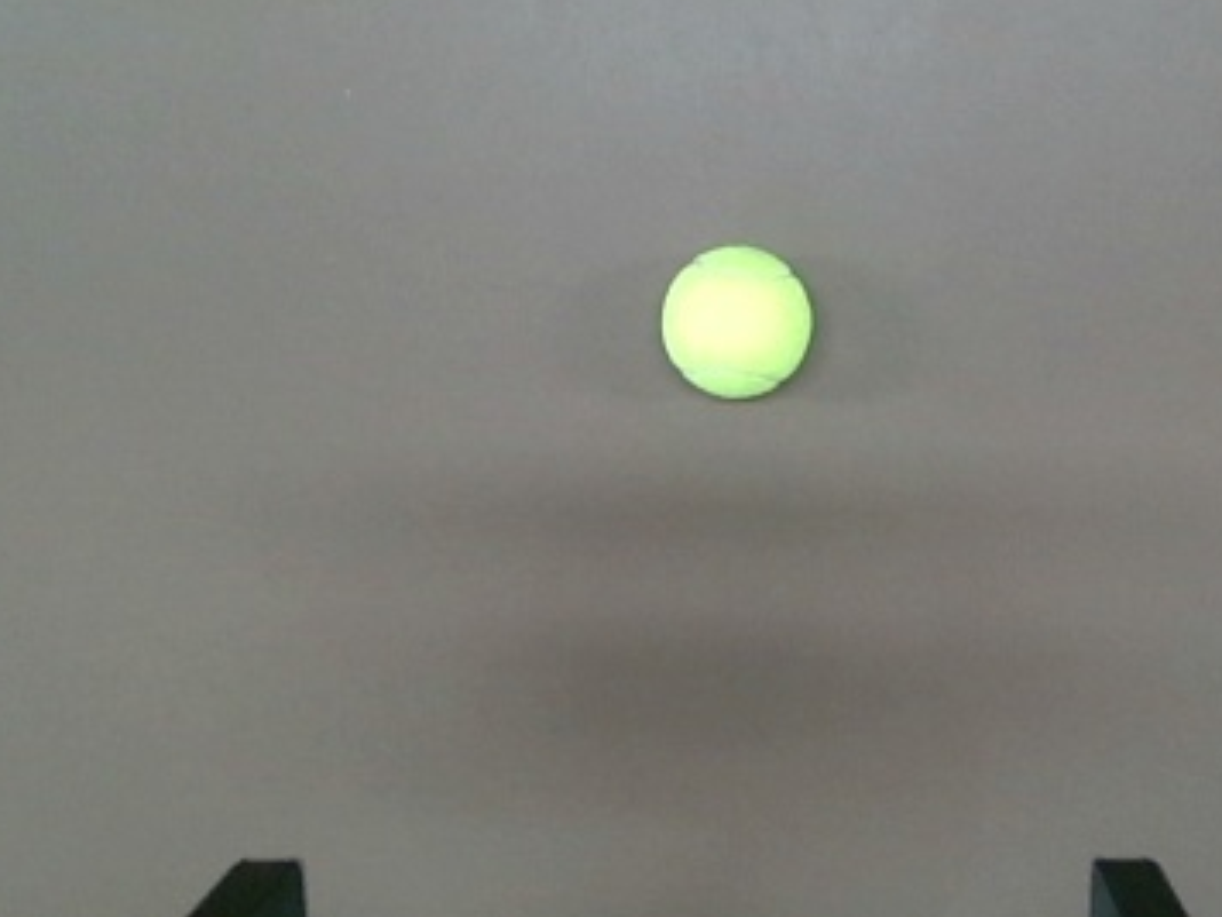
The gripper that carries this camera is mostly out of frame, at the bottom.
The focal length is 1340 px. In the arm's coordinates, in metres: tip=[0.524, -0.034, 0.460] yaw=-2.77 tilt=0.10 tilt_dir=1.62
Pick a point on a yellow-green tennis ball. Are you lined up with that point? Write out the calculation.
Yellow-green tennis ball: at (732, 314)
Spot straight below the gripper: (794, 343)
Offset right in the picture ≈ -0.025 m
Offset up in the picture ≈ 0.015 m
Picture right, in the arm's axes = (cos(yaw), sin(yaw)) = (cos(-2.77), sin(-2.77)) = (-0.932, -0.363)
Picture up, in the arm's axes = (-sin(yaw), cos(yaw)) = (0.363, -0.932)
Move = offset right × picture right + offset up × picture up = -0.025 × (-0.932, -0.363) + 0.015 × (0.363, -0.932) = (0.029, -0.005) m
Goal = tip + move = (0.524, -0.034) + (0.029, -0.005) = (0.553, -0.039) m
Length of the move = √(0.029² + (-0.005)²) = 0.029 m
Lined up (within 0.02 m)? 0.029 ≥ 0.02, so no
